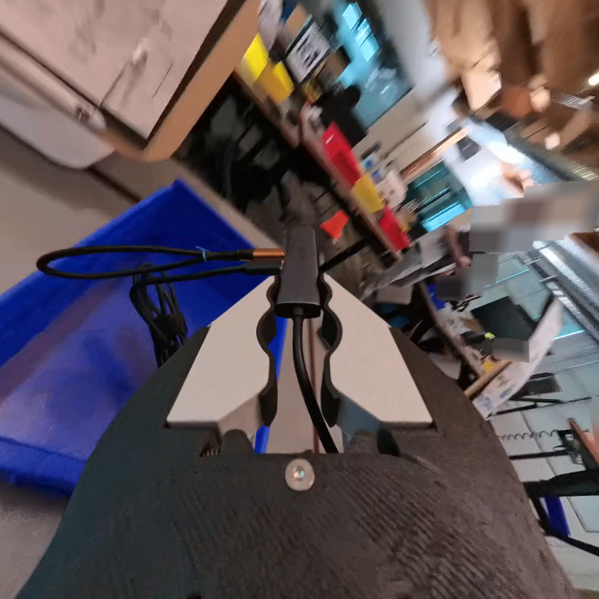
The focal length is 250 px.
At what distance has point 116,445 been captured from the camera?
58 mm

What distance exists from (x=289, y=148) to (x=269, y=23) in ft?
2.339

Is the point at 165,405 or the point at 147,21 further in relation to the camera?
the point at 147,21

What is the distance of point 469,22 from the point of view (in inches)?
175.33

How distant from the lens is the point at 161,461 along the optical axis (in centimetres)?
5.5

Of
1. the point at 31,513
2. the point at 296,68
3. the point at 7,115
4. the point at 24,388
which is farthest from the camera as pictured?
the point at 296,68

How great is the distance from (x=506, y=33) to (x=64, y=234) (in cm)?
631.0

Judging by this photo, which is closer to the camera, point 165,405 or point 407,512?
point 407,512

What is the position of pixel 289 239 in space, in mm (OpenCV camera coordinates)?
(-7, -44, 183)

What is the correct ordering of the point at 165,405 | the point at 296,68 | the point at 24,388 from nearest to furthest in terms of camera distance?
the point at 165,405
the point at 24,388
the point at 296,68

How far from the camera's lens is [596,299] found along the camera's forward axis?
449.9 cm

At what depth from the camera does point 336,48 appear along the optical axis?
4.006m

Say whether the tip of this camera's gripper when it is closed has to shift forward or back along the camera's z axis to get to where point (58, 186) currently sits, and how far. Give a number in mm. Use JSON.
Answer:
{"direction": "forward", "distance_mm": 145}

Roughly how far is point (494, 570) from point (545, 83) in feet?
17.766

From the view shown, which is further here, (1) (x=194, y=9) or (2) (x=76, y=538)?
(1) (x=194, y=9)

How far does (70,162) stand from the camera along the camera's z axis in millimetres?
318

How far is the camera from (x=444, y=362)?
3.588 meters

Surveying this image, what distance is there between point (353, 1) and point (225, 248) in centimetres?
680.5

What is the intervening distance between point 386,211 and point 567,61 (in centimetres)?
362.9

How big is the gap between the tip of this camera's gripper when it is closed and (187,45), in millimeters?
299

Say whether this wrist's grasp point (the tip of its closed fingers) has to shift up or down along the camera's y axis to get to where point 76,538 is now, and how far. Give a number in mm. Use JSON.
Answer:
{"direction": "down", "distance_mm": 57}

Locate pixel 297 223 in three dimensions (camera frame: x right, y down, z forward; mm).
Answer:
(-26, -829, 2754)

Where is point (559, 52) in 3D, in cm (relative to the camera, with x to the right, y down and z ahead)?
(318.5, -302.0, 307.4)

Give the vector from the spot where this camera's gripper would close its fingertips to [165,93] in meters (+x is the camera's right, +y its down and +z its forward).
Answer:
(-0.145, -0.209, 0.120)

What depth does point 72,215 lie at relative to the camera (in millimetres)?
294

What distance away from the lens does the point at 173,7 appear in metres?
0.247

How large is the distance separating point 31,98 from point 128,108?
0.557ft
